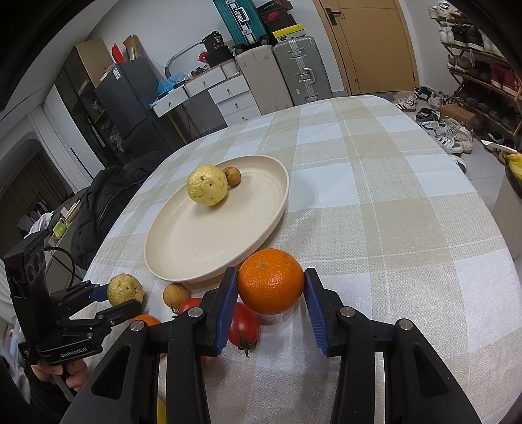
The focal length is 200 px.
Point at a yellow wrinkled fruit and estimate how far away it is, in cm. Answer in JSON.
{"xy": [207, 186], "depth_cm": 22.5}
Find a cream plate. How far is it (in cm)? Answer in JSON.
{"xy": [202, 241], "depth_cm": 21.8}
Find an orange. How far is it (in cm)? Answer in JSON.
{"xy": [271, 285], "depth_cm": 10.2}
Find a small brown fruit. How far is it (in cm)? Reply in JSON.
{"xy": [232, 176], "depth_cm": 26.2}
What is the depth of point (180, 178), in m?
0.399
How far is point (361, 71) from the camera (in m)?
1.784
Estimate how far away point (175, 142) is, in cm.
237.2
